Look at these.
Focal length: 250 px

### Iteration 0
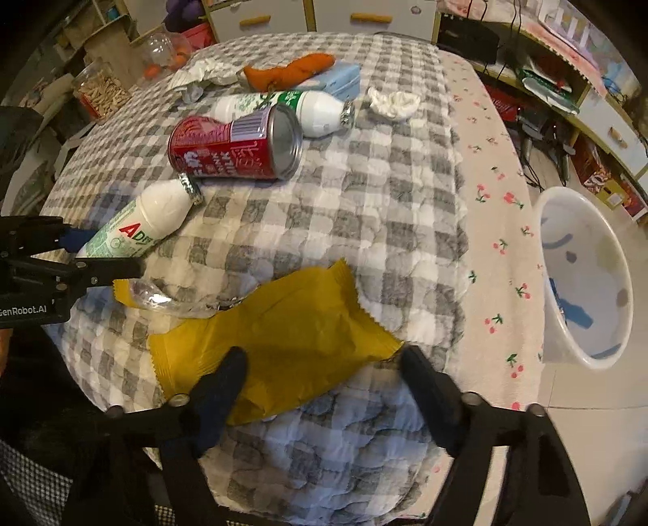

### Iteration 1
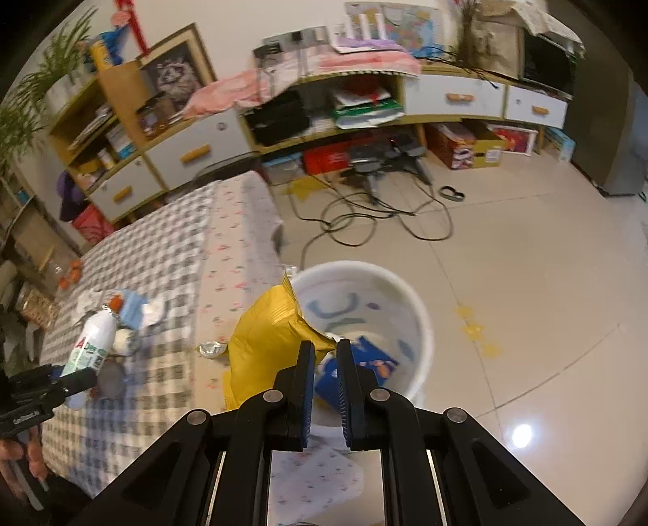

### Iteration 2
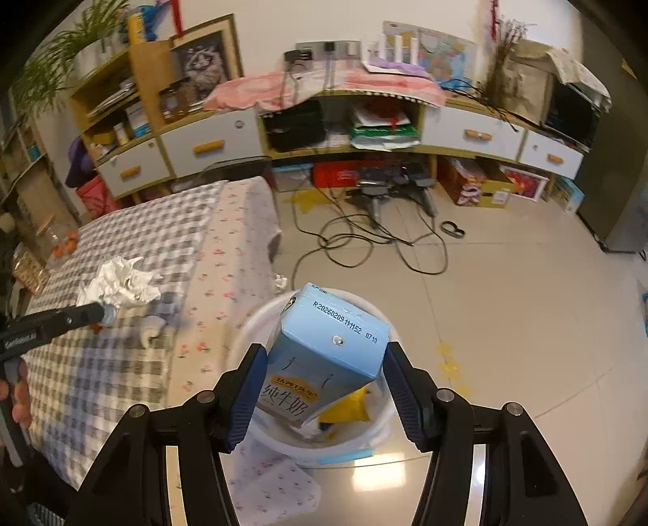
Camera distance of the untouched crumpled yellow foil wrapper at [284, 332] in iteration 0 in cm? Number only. 11.1
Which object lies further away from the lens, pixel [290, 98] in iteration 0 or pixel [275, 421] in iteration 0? pixel [290, 98] in iteration 0
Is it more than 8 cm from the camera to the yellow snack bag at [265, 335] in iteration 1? Yep
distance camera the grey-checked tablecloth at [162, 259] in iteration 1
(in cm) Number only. 35.4
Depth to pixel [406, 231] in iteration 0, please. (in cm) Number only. 13.7
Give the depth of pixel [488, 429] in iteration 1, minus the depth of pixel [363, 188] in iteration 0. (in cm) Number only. 22.3
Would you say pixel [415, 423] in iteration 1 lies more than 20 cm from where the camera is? Nope
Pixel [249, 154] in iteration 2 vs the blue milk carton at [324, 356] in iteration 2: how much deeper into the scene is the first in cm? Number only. 64.4
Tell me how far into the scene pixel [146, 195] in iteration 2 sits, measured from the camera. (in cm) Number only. 85.0
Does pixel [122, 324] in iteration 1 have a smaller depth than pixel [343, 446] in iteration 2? Nope
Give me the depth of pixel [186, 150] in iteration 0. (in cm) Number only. 12.4
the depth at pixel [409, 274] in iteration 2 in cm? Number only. 67.6
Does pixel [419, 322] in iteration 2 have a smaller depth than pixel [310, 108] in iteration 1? Yep
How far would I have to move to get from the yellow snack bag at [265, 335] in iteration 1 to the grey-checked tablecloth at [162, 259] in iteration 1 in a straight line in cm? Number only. 33.3
